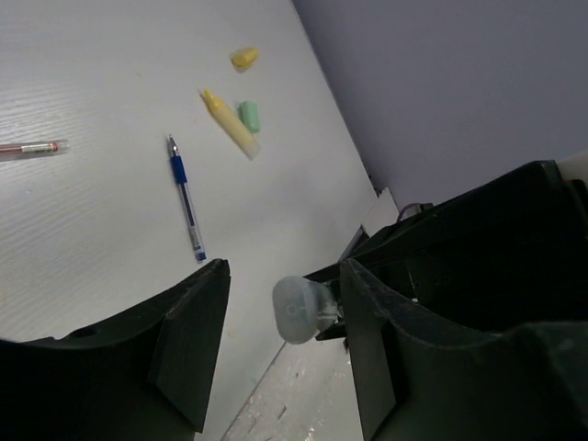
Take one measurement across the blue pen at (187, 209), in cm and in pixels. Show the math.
Physical span ≈ 13.8 cm
Opposite edges: (169, 135), (201, 260)
Apparent span = √((201 - 169)² + (260 - 135)²) = 129 px
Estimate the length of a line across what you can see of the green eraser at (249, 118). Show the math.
Physical span ≈ 4.3 cm
Opposite edges: (246, 101), (252, 132)
Apparent span = √((252 - 246)² + (132 - 101)²) = 32 px
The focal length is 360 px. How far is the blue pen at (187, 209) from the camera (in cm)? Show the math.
Distance from the camera = focal length × physical span / apparent span = 360 × 13.8 / 129 = 38.5 cm
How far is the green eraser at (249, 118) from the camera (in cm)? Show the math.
Distance from the camera = focal length × physical span / apparent span = 360 × 4.3 / 32 = 48.4 cm
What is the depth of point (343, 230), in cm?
63.8
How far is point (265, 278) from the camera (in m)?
0.454
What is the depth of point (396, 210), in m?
0.841
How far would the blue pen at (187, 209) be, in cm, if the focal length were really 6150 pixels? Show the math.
Distance from the camera = focal length × physical span / apparent span = 6150 × 13.8 / 129 = 657.9 cm
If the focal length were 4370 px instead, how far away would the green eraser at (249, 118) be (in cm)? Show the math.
Distance from the camera = focal length × physical span / apparent span = 4370 × 4.3 / 32 = 587.2 cm
